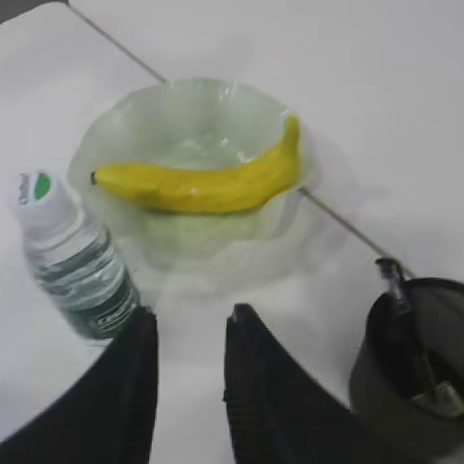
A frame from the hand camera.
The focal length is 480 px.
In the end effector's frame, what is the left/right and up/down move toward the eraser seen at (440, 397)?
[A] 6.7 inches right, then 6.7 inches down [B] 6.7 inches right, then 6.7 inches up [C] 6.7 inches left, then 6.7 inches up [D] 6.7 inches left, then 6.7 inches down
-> A
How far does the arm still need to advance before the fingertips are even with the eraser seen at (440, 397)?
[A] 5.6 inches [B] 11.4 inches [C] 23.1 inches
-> A
